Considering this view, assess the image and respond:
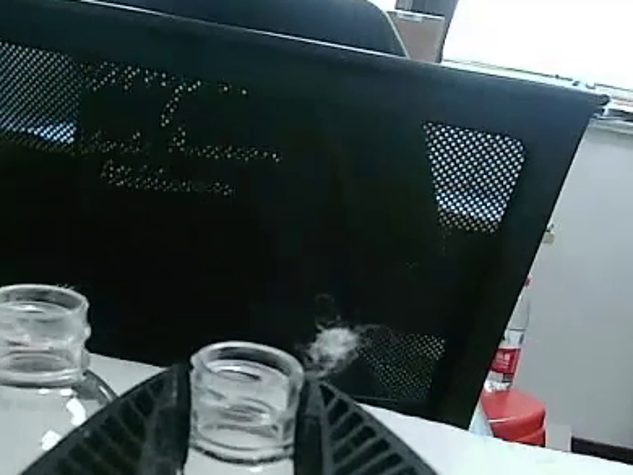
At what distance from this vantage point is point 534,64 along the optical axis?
7.899 ft

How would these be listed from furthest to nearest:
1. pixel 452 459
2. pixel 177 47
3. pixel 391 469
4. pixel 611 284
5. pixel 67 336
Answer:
pixel 611 284
pixel 177 47
pixel 452 459
pixel 67 336
pixel 391 469

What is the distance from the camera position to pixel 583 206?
215.6 cm

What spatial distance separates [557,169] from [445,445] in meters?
0.262

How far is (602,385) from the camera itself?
226.7 centimetres

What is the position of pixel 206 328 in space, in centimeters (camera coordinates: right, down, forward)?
(-9.9, 8.2, 65.3)

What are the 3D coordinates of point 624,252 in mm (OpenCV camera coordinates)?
(879, 45, 2177)

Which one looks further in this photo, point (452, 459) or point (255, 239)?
point (255, 239)

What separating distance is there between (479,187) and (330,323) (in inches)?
6.79

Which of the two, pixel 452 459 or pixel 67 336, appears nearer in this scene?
pixel 67 336

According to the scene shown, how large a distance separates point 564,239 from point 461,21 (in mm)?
764

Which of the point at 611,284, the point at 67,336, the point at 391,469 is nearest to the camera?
the point at 391,469

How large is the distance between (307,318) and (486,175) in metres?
0.192

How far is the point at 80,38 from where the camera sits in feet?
1.826

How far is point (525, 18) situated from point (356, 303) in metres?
1.994

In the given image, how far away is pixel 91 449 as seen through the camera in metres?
0.103

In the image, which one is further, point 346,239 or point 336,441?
point 346,239

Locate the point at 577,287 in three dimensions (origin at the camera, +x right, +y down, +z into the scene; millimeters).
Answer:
(759, 150, 2199)

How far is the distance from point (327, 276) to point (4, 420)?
19.17 inches

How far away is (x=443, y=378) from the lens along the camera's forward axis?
25.92 inches

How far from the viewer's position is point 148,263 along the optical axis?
0.632 meters

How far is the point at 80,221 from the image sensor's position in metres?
0.620

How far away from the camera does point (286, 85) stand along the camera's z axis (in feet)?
1.806
